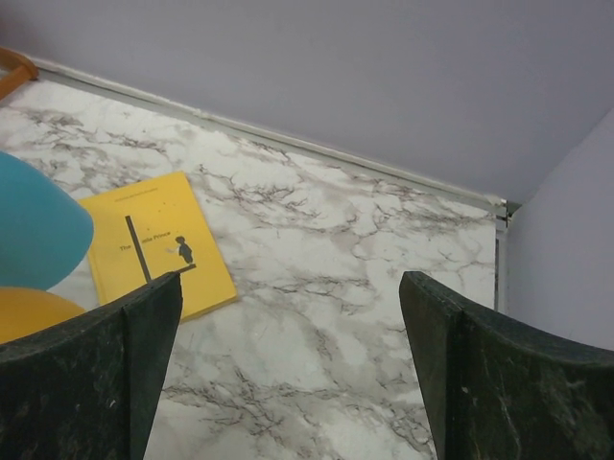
Q1. I'm wondering how far the spot at (474,211) is from the spot at (44,201). Answer in metres.
A1. Roughly 0.553 m

Q2. I'm wondering how far the spot at (418,335) is from the spot at (593,52). Answer in metres.
A2. Roughly 0.465 m

Q3. I'm wondering how far the spot at (522,395) is from the spot at (483,431). Answer in metres.
A3. Roughly 0.021 m

Q4. How much distance separates the camera from the spot at (593,52), in metres?
A4. Roughly 0.416 m

Q5. what depth is the spot at (474,211) at
Answer in metres.
A5. Roughly 0.590 m

Q6. Find the distance between the spot at (168,46) and the camera. Answer in metres.
A6. Roughly 0.569 m

Q7. Find the distance between the spot at (483,431) and the camera. Answer in metres.
A7. Roughly 0.083 m

Q8. Depth estimate for the spot at (522,395), please. Answer in metres.
A8. Roughly 0.068 m

